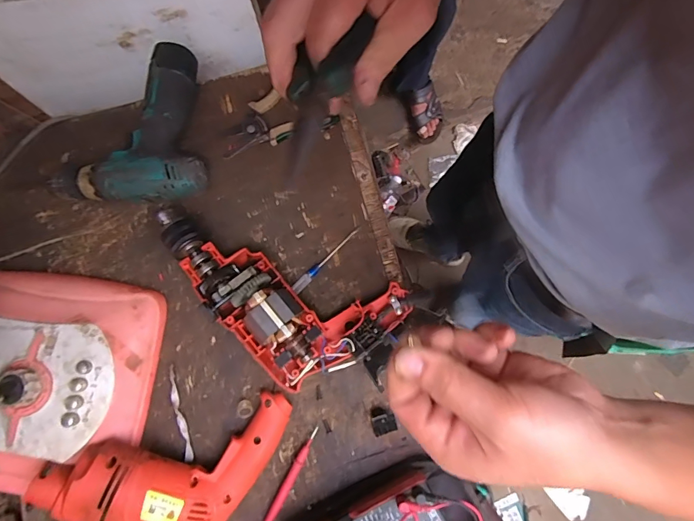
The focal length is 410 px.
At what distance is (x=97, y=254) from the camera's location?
54.4 cm

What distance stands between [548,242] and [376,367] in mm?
219

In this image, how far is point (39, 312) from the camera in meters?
0.487

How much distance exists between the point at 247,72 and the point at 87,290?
34.2 cm

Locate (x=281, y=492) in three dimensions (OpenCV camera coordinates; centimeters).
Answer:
(-7.2, 26.1, 47.8)

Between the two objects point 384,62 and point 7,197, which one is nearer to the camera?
point 384,62

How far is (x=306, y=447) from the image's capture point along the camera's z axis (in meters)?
0.483

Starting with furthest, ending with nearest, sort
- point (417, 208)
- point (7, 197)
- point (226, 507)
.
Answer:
point (417, 208) → point (7, 197) → point (226, 507)

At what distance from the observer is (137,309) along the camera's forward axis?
499 mm

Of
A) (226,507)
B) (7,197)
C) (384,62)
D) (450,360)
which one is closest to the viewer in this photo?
(450,360)

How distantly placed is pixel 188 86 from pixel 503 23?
1.327m

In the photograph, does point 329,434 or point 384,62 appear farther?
point 329,434

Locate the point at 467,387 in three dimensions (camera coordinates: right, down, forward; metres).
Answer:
(0.061, 0.064, 0.209)

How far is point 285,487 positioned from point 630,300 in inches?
15.95

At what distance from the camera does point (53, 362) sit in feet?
1.531

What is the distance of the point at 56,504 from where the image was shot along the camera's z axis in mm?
435

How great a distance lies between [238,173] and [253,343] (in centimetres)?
22.3

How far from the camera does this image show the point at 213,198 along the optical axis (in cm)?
54.5

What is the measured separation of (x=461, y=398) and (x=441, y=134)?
4.348 feet

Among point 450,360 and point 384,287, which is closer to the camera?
point 450,360

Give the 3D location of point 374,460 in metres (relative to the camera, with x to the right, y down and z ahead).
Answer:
(0.033, 0.232, 0.487)

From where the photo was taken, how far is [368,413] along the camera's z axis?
496mm

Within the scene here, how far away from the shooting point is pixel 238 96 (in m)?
0.561
